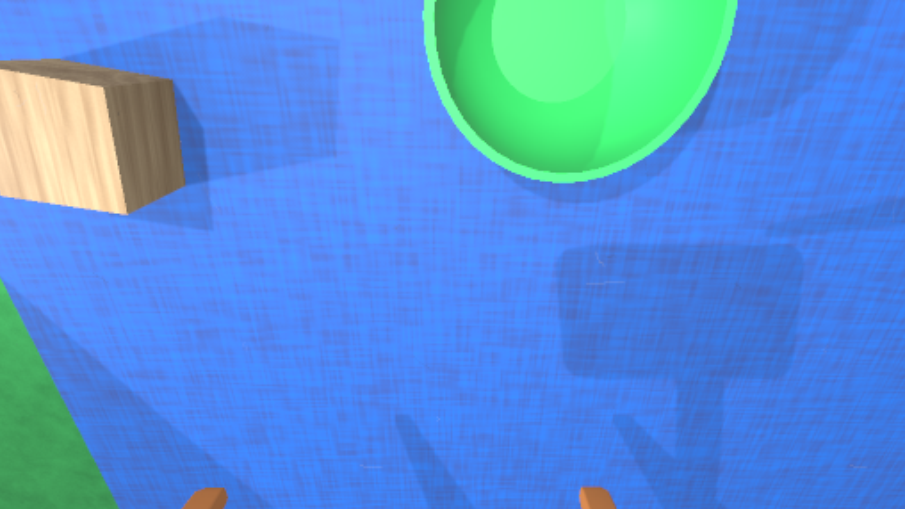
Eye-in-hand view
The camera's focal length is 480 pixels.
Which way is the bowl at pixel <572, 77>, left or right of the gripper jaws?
right
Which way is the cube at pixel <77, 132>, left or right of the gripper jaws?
left
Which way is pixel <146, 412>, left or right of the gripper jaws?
left
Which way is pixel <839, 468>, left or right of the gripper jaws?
right
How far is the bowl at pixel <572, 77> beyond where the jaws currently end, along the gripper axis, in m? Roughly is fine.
0.11
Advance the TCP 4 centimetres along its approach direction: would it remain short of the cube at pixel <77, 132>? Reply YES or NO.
YES
